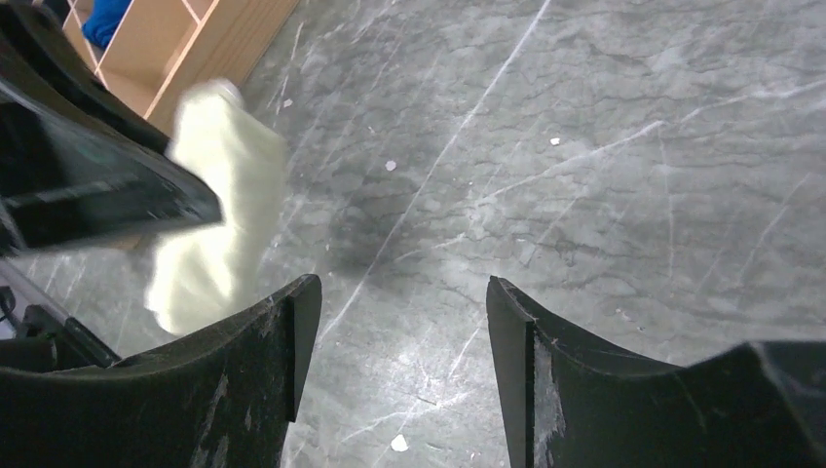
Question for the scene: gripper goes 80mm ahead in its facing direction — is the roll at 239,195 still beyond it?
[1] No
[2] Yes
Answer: 1
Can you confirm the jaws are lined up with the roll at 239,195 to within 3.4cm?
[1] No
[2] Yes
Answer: 1
